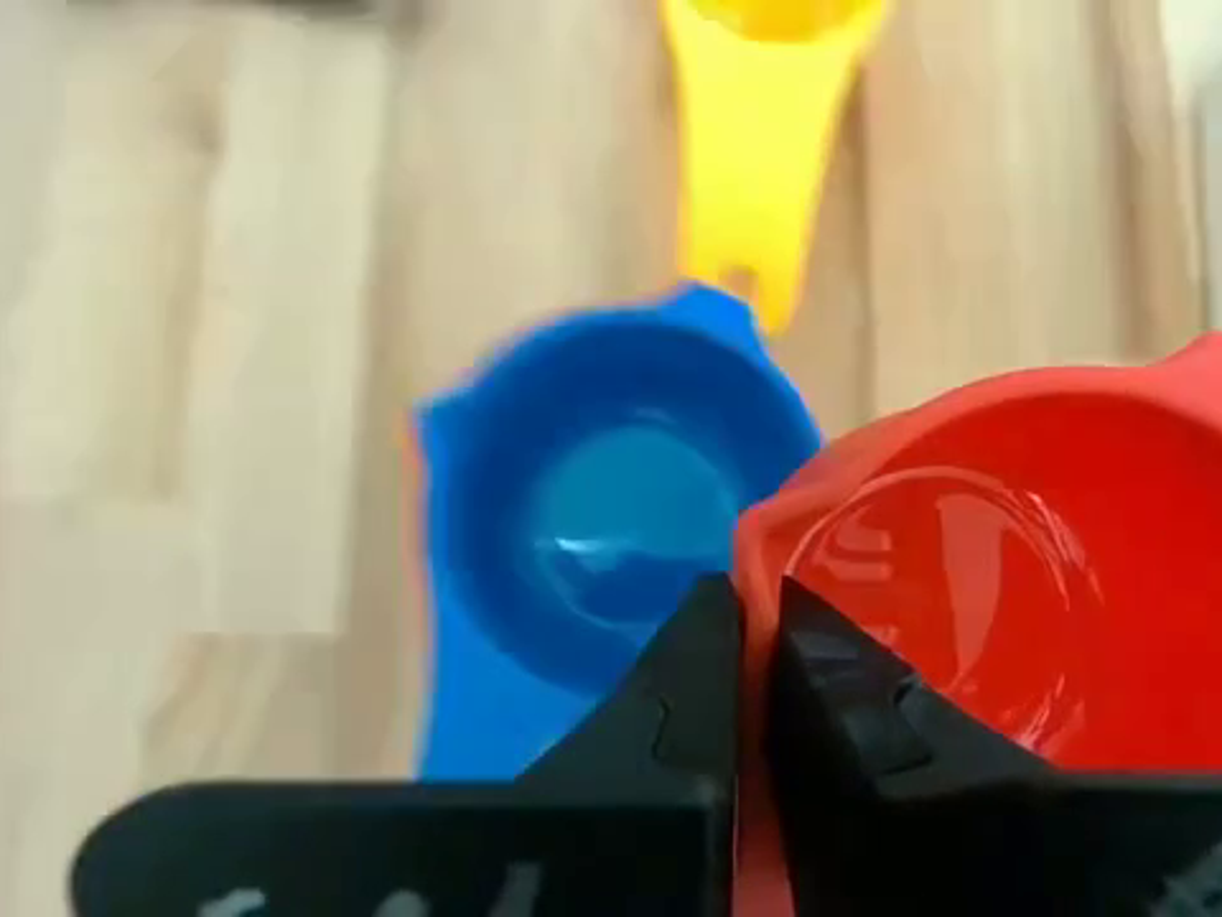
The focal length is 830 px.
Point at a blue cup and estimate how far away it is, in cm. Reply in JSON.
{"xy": [630, 429], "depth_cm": 18.6}
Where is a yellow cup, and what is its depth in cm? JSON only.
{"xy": [765, 52], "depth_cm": 20.1}
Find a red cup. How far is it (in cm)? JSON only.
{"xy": [1075, 533], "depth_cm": 11.8}
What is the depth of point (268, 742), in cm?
19.9
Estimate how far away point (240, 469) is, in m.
0.210
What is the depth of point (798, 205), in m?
0.200
